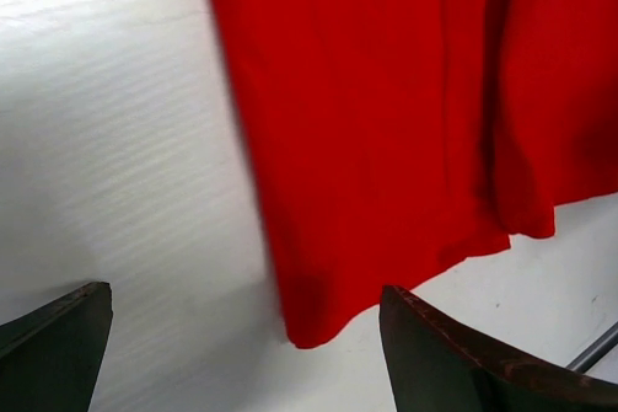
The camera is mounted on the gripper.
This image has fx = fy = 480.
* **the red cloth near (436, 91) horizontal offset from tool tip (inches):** right: 3.0
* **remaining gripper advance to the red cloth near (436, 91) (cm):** 8.6
